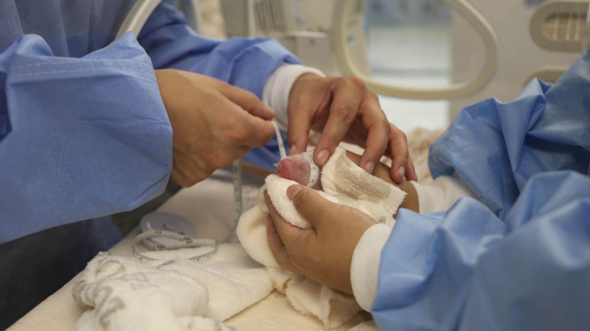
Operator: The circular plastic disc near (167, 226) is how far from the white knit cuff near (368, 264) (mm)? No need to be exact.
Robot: 283 millimeters.
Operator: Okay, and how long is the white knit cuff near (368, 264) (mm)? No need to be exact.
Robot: 65 millimeters.
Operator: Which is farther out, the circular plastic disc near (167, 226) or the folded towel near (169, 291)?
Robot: The circular plastic disc.
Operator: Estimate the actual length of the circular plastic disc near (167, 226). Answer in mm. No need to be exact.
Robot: 59 millimeters.
